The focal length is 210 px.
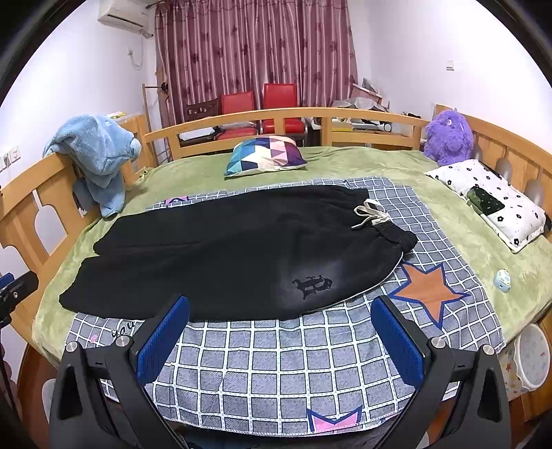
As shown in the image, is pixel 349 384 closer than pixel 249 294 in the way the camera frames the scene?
Yes

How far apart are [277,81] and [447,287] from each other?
8.038ft

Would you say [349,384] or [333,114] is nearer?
[349,384]

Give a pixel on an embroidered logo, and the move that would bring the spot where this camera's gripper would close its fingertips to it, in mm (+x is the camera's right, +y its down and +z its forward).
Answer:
(312,284), offset (58, 55, 252)

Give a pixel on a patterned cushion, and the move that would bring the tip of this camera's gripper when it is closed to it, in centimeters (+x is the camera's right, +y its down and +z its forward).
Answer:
[265,155], offset (-6.4, -38.3, 75.7)

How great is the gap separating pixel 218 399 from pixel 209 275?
24.3 cm

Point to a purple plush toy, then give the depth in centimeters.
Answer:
(448,137), 82.8 centimeters

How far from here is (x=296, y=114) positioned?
1032mm

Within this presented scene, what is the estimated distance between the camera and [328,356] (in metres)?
0.28

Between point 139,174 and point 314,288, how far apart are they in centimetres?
124.6

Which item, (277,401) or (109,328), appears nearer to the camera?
(277,401)

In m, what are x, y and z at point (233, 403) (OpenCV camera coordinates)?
(-0.065, 0.236, 0.225)

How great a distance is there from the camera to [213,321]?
337 mm

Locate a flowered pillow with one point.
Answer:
[489, 197]

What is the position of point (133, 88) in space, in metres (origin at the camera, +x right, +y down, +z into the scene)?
(-1.480, -1.474, 1.376)

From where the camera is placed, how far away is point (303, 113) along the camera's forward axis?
3.365ft

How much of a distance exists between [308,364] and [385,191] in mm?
609

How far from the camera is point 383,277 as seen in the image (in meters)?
0.37

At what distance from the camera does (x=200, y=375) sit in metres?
0.26

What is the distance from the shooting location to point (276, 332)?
320mm

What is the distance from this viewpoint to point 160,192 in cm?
84.6
